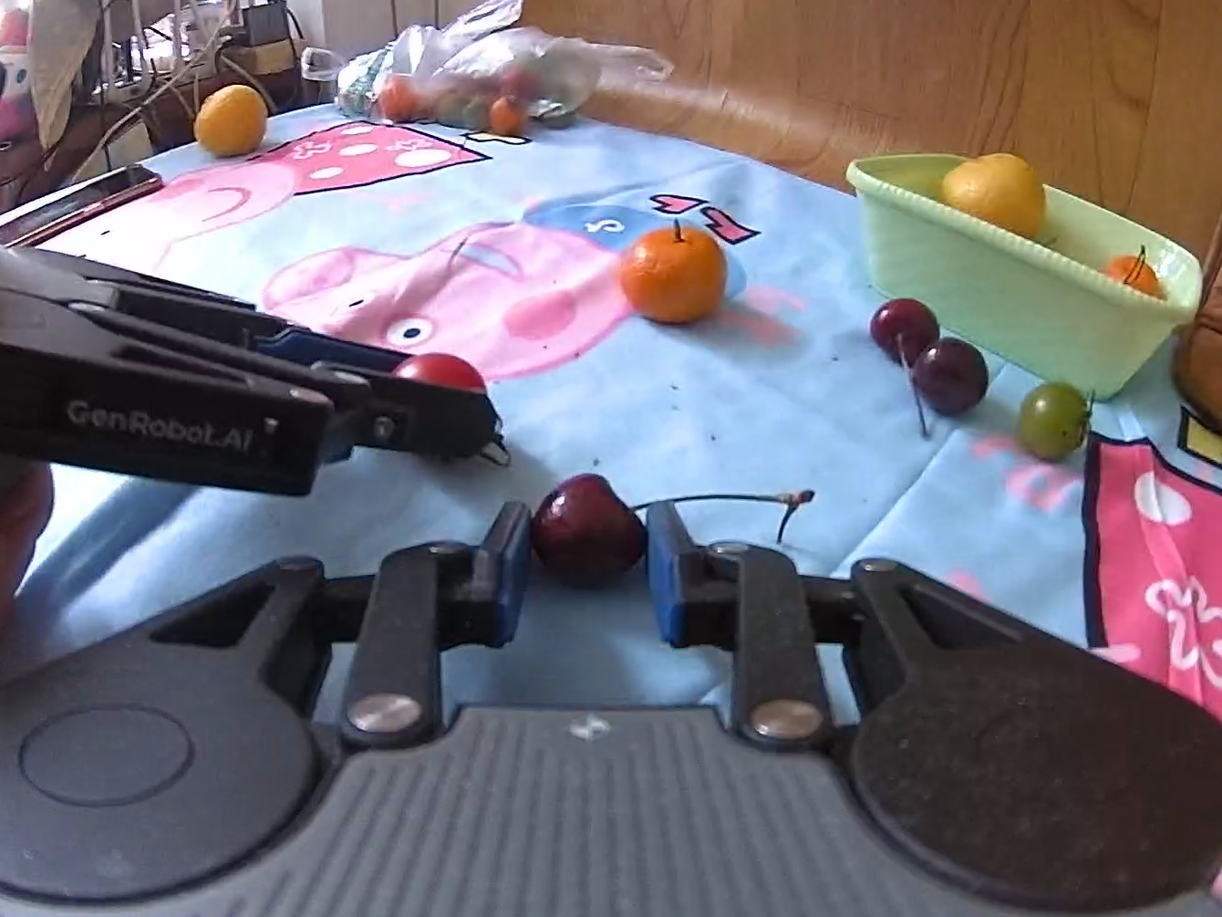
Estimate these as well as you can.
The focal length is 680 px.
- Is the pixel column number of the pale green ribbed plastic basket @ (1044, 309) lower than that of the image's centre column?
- No.
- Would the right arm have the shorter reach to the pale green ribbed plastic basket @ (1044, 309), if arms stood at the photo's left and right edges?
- Yes.
